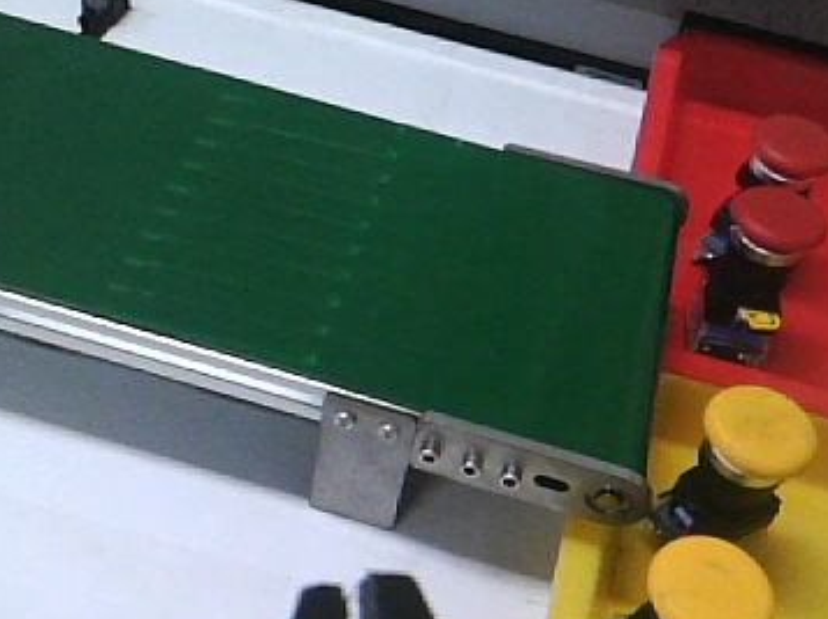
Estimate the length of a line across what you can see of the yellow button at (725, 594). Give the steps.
Physical size ≈ 3.6 cm
Endpoints: (650, 594), (771, 594)
Size in the image = 771 - 650 = 121 px
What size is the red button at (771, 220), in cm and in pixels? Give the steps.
Physical size ≈ 3.6 cm
Endpoints: (731, 220), (824, 220)
Size in the image = 824 - 731 = 93 px
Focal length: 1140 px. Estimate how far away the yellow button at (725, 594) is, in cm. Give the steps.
Distance = focal length · physical size / size in the image = 1140 · 3.6 / 121 = 33.9 cm
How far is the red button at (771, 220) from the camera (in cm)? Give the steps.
Distance = focal length · physical size / size in the image = 1140 · 3.6 / 93 = 44.1 cm
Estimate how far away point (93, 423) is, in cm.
45.2
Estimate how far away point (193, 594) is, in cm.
40.8
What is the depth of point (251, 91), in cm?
48.4
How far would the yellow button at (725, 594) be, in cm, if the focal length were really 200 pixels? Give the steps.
Distance = focal length · physical size / size in the image = 200 · 3.6 / 121 = 6.0 cm
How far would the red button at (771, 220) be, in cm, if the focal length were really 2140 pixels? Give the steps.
Distance = focal length · physical size / size in the image = 2140 · 3.6 / 93 = 82.8 cm
